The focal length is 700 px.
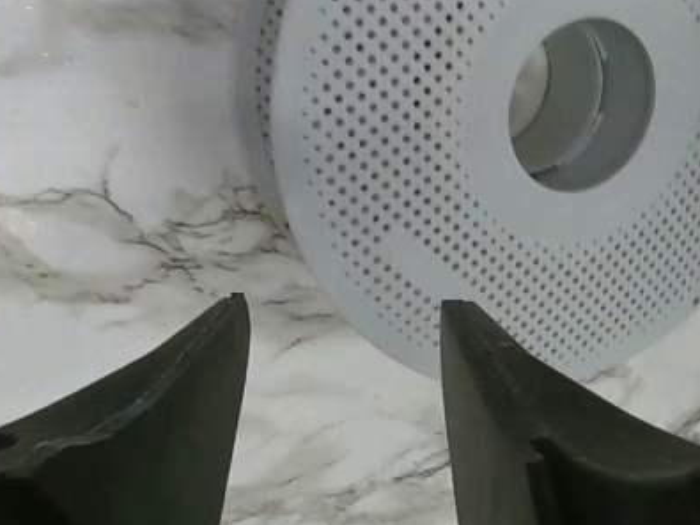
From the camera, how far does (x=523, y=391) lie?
9.3 centimetres

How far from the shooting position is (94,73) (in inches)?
8.99

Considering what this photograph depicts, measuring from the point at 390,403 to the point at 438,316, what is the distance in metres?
0.102

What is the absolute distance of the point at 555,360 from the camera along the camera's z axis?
24.5 centimetres

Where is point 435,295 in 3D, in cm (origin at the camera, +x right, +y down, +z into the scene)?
(2.7, 1.0, 22.0)

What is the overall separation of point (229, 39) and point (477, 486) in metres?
0.183

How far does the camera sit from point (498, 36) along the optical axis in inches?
7.65

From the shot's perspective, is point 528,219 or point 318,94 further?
point 528,219

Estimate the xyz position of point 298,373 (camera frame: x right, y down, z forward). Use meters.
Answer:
(-0.021, 0.046, 0.295)

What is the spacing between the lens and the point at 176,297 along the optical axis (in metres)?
0.266

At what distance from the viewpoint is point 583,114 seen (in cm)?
24.1

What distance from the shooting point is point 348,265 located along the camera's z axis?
20.8cm

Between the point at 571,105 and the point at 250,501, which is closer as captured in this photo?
the point at 571,105

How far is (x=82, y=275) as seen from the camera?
25.2cm

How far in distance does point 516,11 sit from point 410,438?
0.671 feet

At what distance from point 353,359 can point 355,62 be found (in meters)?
0.150

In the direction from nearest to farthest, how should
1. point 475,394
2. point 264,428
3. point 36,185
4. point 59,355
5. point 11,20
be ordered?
point 475,394 < point 11,20 < point 36,185 < point 59,355 < point 264,428

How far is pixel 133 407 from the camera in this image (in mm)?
88

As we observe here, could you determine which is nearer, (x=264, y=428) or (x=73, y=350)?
(x=73, y=350)

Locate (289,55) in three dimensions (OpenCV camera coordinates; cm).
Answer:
(-1.6, -5.4, 17.9)

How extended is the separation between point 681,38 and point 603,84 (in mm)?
28

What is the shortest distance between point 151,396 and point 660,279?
0.681 feet

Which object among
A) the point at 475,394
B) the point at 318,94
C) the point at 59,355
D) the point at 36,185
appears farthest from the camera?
the point at 59,355
